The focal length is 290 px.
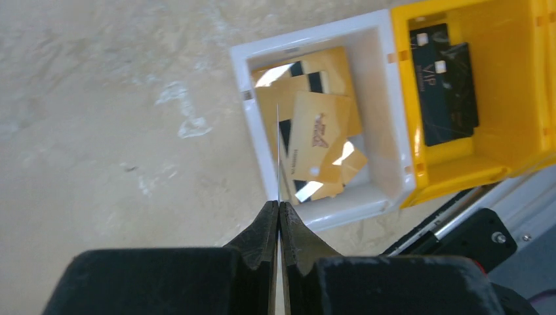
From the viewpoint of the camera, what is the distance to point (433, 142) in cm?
29.1

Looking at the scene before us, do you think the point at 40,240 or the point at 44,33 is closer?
the point at 44,33

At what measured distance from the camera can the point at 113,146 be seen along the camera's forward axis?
0.921 ft

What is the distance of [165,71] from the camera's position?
0.893 feet

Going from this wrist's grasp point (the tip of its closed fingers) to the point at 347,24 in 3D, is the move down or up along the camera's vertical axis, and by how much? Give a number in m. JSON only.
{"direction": "up", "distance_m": 0.126}

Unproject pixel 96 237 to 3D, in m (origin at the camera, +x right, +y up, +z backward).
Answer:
(-0.196, -0.080, -0.296)

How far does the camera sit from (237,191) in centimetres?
30.1

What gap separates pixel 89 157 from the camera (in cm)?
28.1

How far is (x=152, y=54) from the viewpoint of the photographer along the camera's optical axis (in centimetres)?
26.8

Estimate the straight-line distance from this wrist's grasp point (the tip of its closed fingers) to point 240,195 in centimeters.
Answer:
16.1

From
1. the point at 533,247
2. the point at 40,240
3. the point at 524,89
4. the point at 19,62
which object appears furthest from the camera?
the point at 533,247

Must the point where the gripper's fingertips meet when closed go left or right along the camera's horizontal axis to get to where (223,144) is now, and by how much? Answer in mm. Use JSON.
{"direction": "left", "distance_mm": 59}

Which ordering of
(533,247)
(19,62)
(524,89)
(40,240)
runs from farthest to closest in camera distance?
(533,247)
(40,240)
(19,62)
(524,89)

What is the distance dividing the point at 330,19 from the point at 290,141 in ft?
0.413

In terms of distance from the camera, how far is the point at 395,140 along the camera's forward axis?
0.752 ft

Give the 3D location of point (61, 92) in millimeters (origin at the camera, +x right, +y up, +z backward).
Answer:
(-210, 66, -267)

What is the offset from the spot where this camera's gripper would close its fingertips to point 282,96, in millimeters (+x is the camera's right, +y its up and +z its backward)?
(1, 87, -120)

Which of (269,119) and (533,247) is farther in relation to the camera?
(533,247)

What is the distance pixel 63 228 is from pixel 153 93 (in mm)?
171

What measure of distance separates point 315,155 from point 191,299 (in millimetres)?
257

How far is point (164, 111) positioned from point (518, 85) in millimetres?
322

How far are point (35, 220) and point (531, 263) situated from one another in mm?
565

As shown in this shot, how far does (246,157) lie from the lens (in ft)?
0.970

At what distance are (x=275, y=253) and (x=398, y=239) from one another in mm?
289

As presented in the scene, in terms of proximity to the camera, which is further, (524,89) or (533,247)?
(533,247)

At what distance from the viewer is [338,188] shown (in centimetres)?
29.5

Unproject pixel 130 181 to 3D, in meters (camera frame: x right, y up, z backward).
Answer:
(-0.156, -0.020, -0.289)
